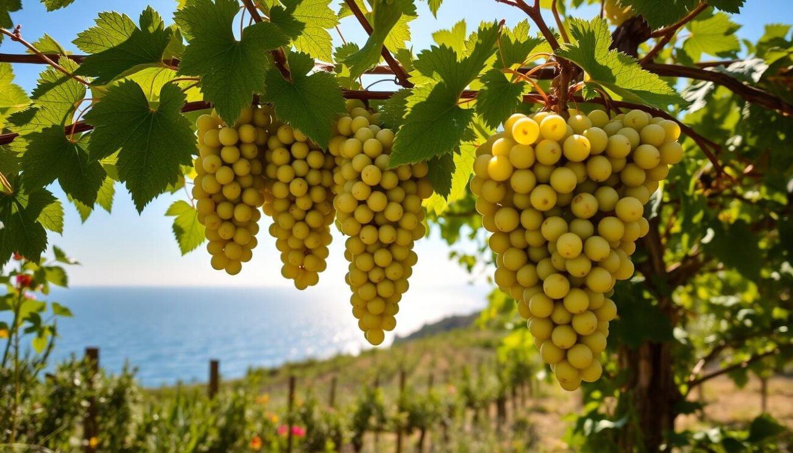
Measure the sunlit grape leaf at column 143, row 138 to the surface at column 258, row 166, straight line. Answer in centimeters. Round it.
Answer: 12 centimeters.
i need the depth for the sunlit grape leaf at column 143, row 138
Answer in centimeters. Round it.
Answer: 54 centimeters.
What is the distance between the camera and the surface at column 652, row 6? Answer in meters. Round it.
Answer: 0.54 meters.
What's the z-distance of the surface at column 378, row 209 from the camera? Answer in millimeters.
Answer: 514 millimeters.
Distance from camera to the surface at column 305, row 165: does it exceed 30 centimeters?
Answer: Yep.
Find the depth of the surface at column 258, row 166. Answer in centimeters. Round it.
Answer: 59 centimeters.
